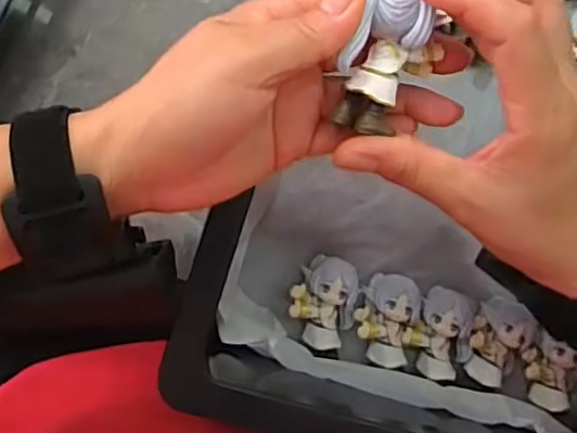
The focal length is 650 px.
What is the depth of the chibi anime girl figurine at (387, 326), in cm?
37.8
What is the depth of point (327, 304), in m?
0.358
